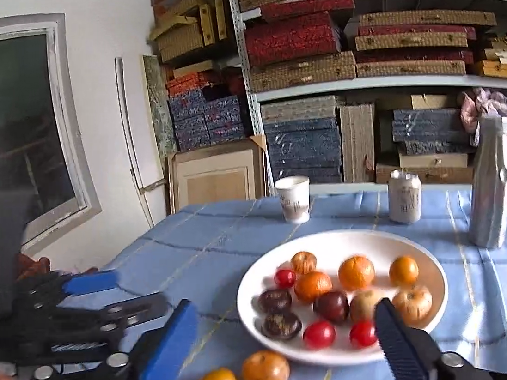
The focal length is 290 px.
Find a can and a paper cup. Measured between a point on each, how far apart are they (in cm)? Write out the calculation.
Can: pixel (404, 196), depth ≈ 49.0 cm
Paper cup: pixel (292, 198), depth ≈ 57.9 cm
Difference in the image plane ≈ 20.3 cm
Depth difference = 57.9 - 49.0 = 8.9 cm
Distance = √(difference in the image plane² + depth difference²) = √(20.3² + 8.9²) = 22.2 cm
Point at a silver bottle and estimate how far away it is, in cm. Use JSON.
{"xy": [490, 186], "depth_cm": 35.4}
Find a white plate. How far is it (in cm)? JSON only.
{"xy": [377, 246], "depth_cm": 41.8}
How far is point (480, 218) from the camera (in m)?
0.386
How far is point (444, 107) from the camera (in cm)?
116.5
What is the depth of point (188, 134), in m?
1.674
